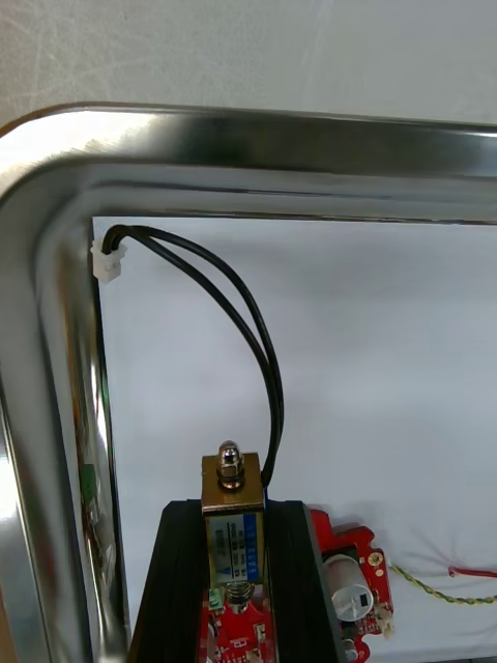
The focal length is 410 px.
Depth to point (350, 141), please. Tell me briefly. The camera sees point (350, 141) at a depth of 0.087 metres.
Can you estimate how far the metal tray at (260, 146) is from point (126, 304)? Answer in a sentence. Point (126, 304) and the metal tray at (260, 146) sit about 0.061 metres from each other.
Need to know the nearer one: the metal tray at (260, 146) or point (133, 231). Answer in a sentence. Of the metal tray at (260, 146) and point (133, 231), the one in front from the camera's view is the metal tray at (260, 146).
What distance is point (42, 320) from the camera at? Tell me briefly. The distance from the camera to point (42, 320) is 0.110 metres.
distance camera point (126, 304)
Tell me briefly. From the lens, point (126, 304) is about 0.122 metres away.
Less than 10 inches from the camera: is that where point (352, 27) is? yes
